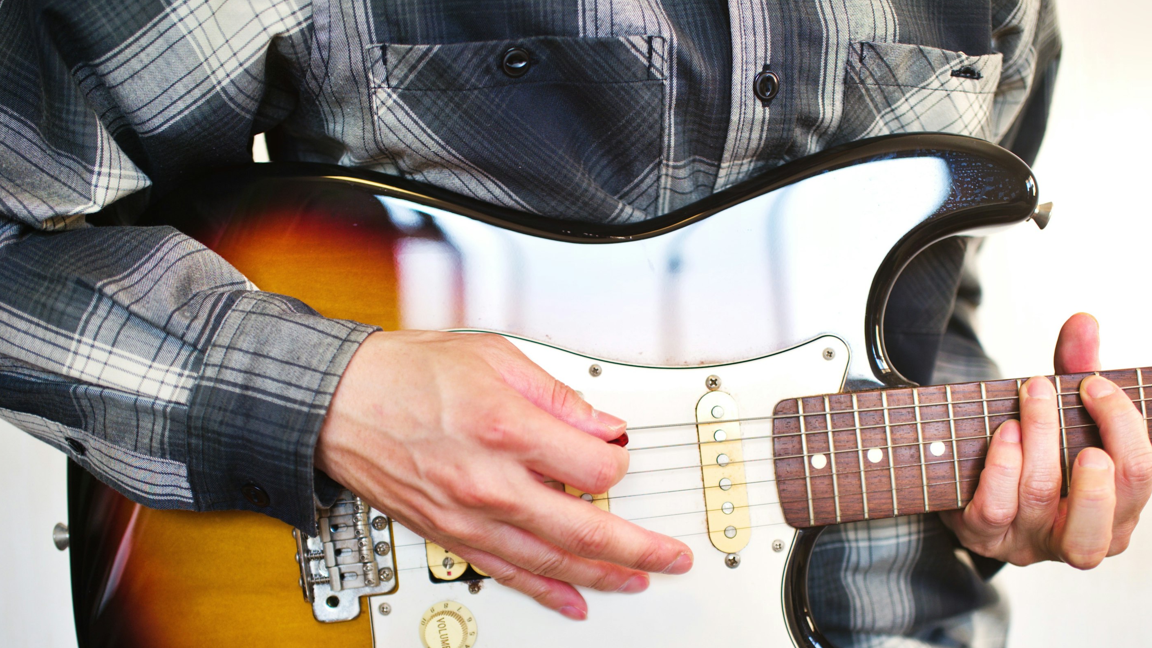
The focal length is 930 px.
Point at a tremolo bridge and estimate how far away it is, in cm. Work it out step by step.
Pixel: (346, 559)
Edge pixels: (325, 620), (363, 501)
Span in pixels = sqrt((363 - 325)^2 + (620 - 501)^2) = 125 px
True span ≈ 5.8 cm
Depth = focal length * true span / span in pixels = 930 * 5.8 / 125 = 43.2 cm
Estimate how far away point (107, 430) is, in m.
0.404
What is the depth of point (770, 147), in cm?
50.1
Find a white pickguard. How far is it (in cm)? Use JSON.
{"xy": [619, 634], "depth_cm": 44.4}
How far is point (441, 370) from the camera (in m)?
0.387
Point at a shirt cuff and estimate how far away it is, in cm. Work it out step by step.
Pixel: (266, 407)
Edge pixels: (240, 507), (294, 300)
Span in pixels = sqrt((294 - 240)^2 + (507 - 300)^2) = 214 px
True span ≈ 9.1 cm
Depth = focal length * true span / span in pixels = 930 * 9.1 / 214 = 39.5 cm
